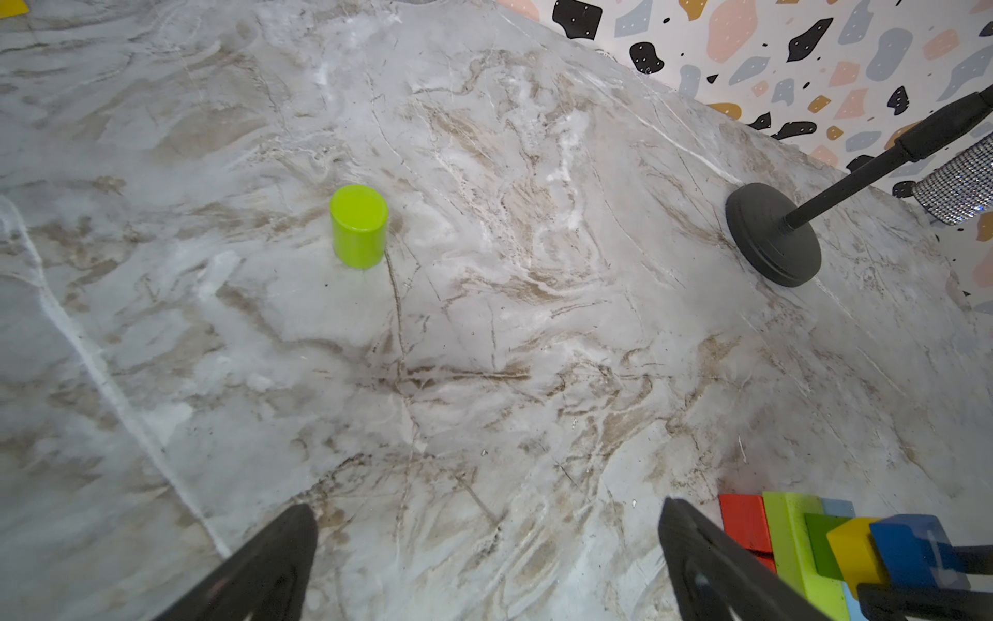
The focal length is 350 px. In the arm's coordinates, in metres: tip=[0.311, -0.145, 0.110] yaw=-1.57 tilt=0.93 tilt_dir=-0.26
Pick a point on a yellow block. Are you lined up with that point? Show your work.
Yellow block: at (863, 570)
Going straight down, the gripper lands at: (422, 514)
Offset right in the picture: about 0.214 m
Offset up in the picture: about -0.026 m
Picture right, in the arm's axes = (cos(yaw), sin(yaw)) = (cos(-1.57), sin(-1.57)) = (0.001, -1.000)
Picture up, in the arm's axes = (-sin(yaw), cos(yaw)) = (1.000, 0.001)
Move = offset right * picture right + offset up * picture up = 0.214 * (0.001, -1.000) + (-0.026) * (1.000, 0.001) = (-0.026, -0.214) m
Target = tip + move = (0.311, -0.145) + (-0.026, -0.214) = (0.285, -0.359) m
Length of the move = sqrt((-0.026)^2 + (-0.214)^2) = 0.216 m
Lined up (within 0.02 m)? 0.216 >= 0.02, so no
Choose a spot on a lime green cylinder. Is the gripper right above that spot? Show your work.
Lime green cylinder: at (360, 212)
Going straight down, the gripper lands at: (422, 514)
Offset right in the picture: about -0.051 m
Offset up in the picture: about 0.138 m
Picture right, in the arm's axes = (cos(yaw), sin(yaw)) = (cos(-1.57), sin(-1.57)) = (0.001, -1.000)
Picture up, in the arm's axes = (-sin(yaw), cos(yaw)) = (1.000, 0.001)
Move = offset right * picture right + offset up * picture up = -0.051 * (0.001, -1.000) + 0.138 * (1.000, 0.001) = (0.138, 0.051) m
Target = tip + move = (0.311, -0.145) + (0.138, 0.051) = (0.449, -0.094) m
Length of the move = sqrt(0.138^2 + 0.051^2) = 0.147 m
Lined up (within 0.02 m)? 0.147 >= 0.02, so no
